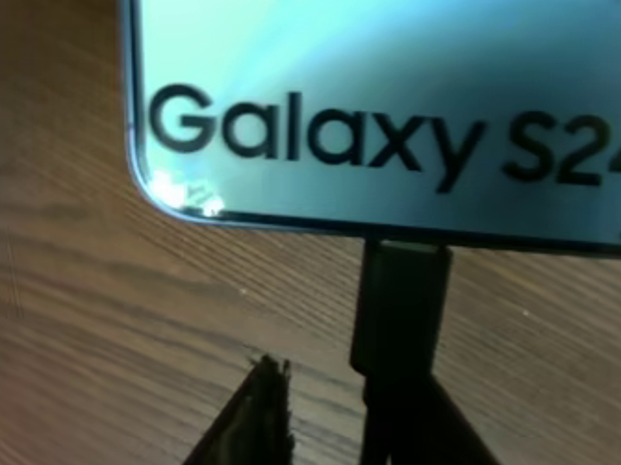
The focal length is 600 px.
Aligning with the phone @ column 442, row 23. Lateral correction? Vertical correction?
Right by 0.4 inches, then up by 2.3 inches.

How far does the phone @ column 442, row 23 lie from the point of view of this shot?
2.7 inches.

